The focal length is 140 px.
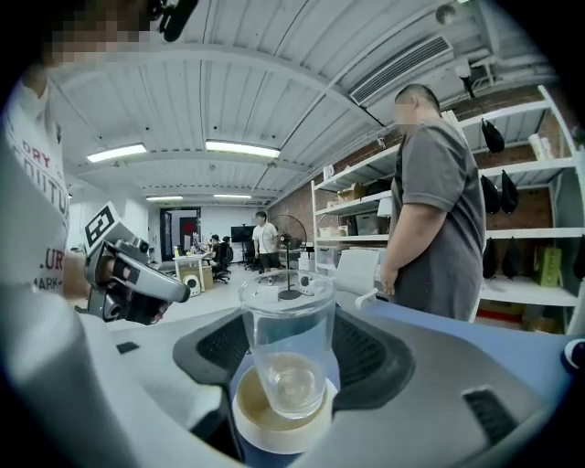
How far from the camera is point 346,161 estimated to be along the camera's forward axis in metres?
2.290

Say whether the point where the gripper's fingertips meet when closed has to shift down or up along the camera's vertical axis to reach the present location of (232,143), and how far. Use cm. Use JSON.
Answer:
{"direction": "up", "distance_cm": 146.5}

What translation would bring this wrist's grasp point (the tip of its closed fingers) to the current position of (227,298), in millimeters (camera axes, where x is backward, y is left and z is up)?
(-2106, 1161, -1021)

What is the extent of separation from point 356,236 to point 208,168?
3.537m

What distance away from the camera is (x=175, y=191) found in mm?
3497

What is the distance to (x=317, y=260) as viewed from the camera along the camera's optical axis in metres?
2.175

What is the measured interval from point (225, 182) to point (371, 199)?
407.0 cm

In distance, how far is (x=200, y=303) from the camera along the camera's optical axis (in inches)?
77.05

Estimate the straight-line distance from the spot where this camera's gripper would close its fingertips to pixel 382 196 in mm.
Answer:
1467

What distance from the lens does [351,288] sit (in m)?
1.244

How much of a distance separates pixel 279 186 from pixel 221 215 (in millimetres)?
2502

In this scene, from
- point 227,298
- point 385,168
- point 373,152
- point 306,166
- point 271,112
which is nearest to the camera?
point 385,168

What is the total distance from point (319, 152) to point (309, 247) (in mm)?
2096

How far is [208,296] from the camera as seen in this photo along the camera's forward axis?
224.6 cm

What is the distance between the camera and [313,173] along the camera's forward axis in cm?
300.1

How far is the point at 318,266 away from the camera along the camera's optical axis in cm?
213.3

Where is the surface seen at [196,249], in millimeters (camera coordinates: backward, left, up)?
(-3363, 2644, -299)

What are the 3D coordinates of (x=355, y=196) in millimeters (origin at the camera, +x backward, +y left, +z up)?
(-1541, -753, 498)

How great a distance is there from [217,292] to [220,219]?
333.4 centimetres

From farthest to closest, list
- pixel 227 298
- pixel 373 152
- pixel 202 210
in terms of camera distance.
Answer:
pixel 202 210
pixel 227 298
pixel 373 152

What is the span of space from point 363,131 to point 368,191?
158.3 centimetres

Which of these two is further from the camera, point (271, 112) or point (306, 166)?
point (306, 166)

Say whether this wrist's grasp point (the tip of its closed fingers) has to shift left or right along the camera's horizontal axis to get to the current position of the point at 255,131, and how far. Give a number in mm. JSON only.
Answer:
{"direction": "left", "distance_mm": 617}

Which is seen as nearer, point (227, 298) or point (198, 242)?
point (227, 298)

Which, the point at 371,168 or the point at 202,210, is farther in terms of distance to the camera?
the point at 202,210

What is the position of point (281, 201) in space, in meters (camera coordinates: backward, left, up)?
(-4.930, 0.389, 1.344)

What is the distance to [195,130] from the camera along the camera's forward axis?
161.8 cm
